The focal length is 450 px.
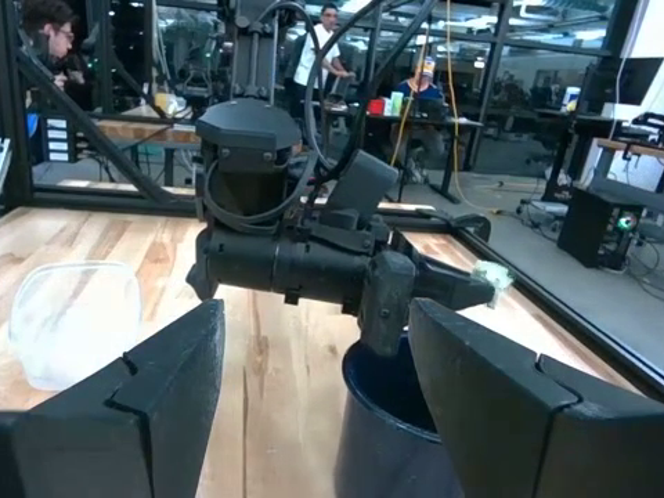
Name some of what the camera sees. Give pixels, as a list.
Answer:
- mug (392, 401)

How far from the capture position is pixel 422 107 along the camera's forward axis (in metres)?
3.99

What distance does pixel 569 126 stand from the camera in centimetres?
389.1

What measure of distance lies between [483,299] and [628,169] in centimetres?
397.8

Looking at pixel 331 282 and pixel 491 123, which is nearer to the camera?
pixel 331 282

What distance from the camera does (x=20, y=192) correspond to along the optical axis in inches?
25.33

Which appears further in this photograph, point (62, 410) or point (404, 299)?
point (404, 299)

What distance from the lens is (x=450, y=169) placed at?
436.4cm

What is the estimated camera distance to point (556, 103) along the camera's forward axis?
443.5 cm

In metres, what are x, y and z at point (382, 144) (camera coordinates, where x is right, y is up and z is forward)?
(0.448, 0.949, 4.145)

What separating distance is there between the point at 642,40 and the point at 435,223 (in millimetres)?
4462

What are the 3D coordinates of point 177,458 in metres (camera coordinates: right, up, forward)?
(-0.024, -0.033, 0.069)

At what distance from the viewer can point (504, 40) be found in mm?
4280

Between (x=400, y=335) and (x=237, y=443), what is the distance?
0.14 metres

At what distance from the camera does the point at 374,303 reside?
24.5 cm

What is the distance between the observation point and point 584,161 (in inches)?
154.38

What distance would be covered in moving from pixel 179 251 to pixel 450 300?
398 millimetres

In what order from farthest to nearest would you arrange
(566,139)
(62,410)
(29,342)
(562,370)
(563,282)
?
1. (566,139)
2. (563,282)
3. (29,342)
4. (562,370)
5. (62,410)
